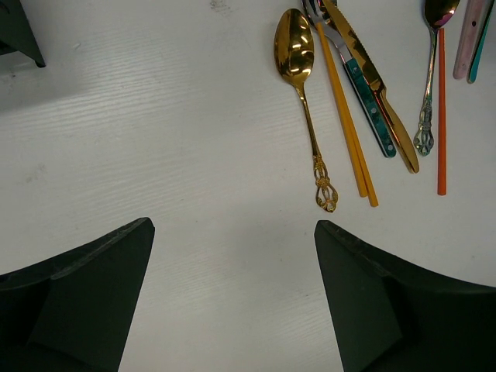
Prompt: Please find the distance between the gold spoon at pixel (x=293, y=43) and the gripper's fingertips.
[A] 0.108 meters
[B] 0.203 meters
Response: B

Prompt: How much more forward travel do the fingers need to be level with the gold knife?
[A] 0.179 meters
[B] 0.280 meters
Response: A

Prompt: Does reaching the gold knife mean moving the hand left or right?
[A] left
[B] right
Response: B

